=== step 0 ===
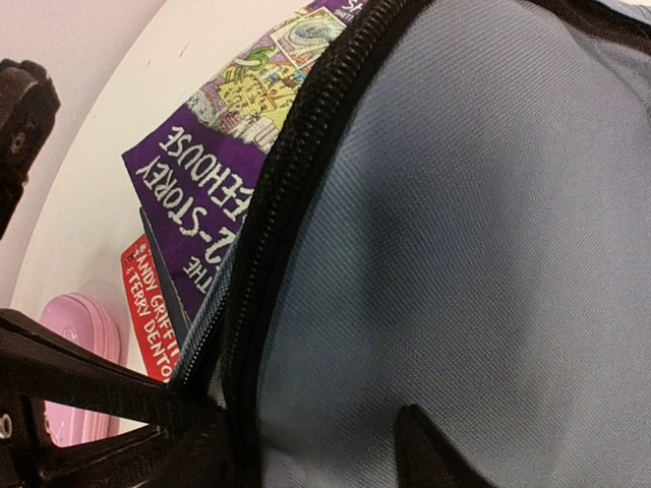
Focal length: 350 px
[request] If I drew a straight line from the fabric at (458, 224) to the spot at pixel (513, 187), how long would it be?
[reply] 0.03 metres
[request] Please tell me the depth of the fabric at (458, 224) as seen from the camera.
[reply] 0.09 metres
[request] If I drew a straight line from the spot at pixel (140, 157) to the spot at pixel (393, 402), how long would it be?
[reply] 0.19 metres
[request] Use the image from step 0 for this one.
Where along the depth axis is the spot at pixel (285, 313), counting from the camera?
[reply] 0.08 metres
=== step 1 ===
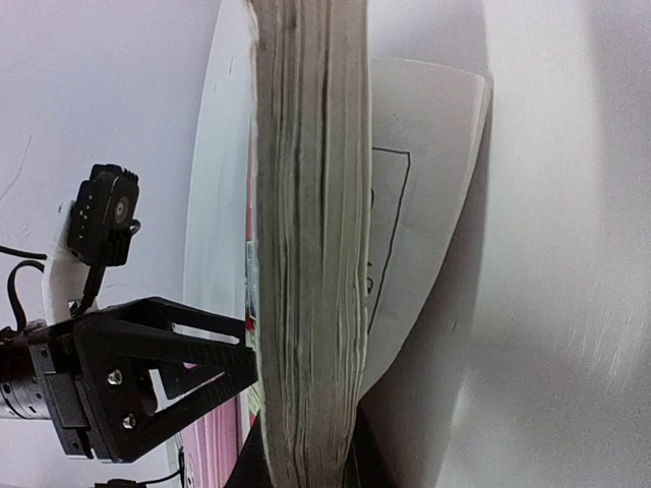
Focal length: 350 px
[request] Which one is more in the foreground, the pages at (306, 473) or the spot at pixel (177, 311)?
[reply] the pages at (306, 473)
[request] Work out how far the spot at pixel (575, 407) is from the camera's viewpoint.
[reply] 0.06 metres
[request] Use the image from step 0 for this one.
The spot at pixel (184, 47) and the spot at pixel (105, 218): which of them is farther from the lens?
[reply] the spot at pixel (184, 47)
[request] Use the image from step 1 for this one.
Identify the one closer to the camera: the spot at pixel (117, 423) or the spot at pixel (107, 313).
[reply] the spot at pixel (117, 423)
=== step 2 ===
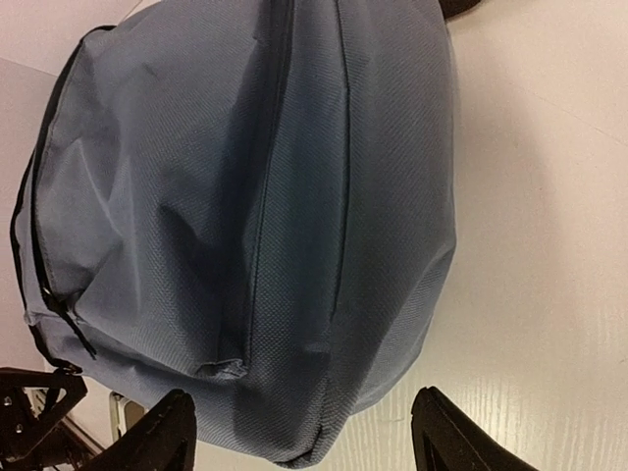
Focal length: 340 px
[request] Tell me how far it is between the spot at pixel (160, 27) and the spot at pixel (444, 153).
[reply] 0.16 metres
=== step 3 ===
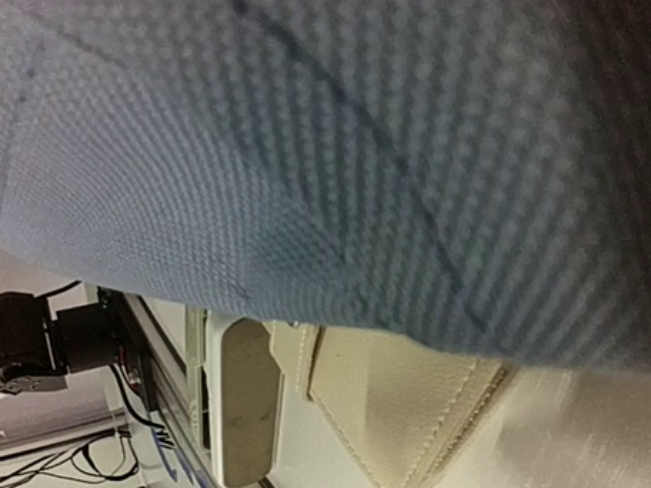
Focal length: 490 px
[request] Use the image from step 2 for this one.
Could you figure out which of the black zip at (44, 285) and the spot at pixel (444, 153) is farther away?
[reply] the black zip at (44, 285)
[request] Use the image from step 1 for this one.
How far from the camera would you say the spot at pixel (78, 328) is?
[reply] 0.12 metres
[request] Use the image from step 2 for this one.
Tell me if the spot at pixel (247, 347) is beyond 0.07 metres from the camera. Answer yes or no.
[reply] yes
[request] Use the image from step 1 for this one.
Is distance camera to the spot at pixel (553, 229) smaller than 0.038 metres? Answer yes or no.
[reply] no
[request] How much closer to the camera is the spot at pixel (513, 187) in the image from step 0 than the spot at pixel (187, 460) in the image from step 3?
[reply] 0.24 metres
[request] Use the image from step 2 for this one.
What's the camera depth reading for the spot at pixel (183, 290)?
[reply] 0.11 metres
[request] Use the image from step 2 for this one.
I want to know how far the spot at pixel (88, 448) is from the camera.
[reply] 0.37 metres
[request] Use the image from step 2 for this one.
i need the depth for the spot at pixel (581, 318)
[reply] 0.12 metres
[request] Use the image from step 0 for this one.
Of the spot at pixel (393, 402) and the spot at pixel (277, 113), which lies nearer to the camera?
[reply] the spot at pixel (393, 402)
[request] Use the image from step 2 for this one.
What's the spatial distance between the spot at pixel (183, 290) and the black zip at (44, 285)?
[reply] 0.11 metres
